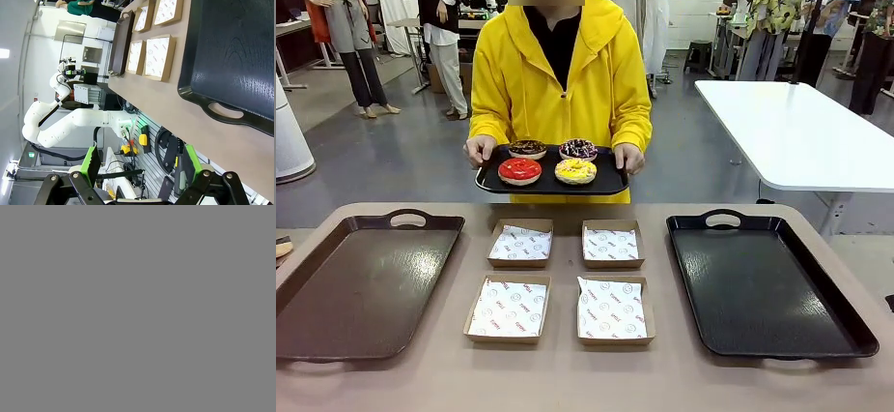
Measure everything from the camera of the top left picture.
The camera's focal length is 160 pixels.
(1) Okay, point x=161, y=111 versus point x=203, y=106: which one's closer to the camera?
[A] point x=203, y=106
[B] point x=161, y=111
Solution: [A] point x=203, y=106
(2) Quick one: depth of point x=65, y=149?
[A] 421 cm
[B] 194 cm
Solution: [A] 421 cm
(3) Out of point x=185, y=103 and the big black tray at pixel x=235, y=56, which one is the farther away?
[A] point x=185, y=103
[B] the big black tray at pixel x=235, y=56
Solution: [A] point x=185, y=103
(4) How far is it from the big black tray at pixel x=235, y=56 over to point x=228, y=121?
[A] 6 cm
[B] 13 cm
[C] 19 cm
[D] 9 cm
Solution: [B] 13 cm
